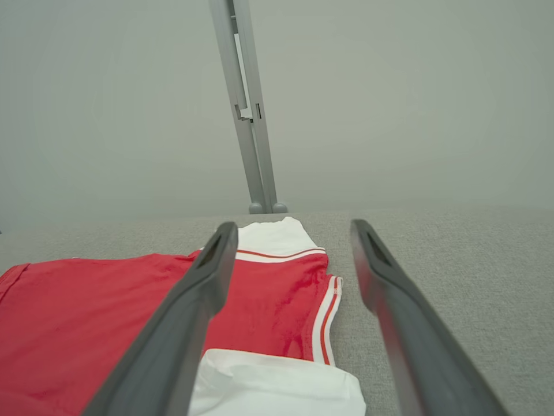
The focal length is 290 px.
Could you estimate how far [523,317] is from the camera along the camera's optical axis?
241 mm

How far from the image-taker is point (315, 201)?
75.4 centimetres

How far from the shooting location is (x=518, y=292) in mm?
265

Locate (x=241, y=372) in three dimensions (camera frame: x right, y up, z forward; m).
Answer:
(-0.026, -0.122, 0.211)

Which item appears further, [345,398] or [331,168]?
[331,168]

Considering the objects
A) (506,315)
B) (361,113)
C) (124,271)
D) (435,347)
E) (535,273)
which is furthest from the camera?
(361,113)

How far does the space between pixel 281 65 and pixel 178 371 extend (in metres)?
0.647

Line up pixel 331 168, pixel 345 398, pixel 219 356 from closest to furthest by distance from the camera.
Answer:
pixel 345 398
pixel 219 356
pixel 331 168

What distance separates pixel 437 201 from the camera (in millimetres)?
689

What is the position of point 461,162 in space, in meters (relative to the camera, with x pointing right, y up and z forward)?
(0.424, 0.105, 0.637)

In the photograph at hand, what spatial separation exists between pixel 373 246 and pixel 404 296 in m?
0.022

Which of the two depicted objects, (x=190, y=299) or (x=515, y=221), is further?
(x=515, y=221)

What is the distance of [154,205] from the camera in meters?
0.856

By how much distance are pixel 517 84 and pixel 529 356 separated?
0.571 m

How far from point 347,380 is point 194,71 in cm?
67.2

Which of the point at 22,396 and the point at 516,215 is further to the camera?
the point at 516,215

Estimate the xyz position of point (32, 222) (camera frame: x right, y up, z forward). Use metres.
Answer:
(-0.834, -0.048, 0.976)

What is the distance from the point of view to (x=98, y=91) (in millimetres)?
714

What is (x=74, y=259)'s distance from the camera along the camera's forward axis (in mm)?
405

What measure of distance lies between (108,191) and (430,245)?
865 millimetres

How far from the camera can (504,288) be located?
272 mm

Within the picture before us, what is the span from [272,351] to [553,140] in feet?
2.423

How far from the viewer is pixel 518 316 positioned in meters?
0.243
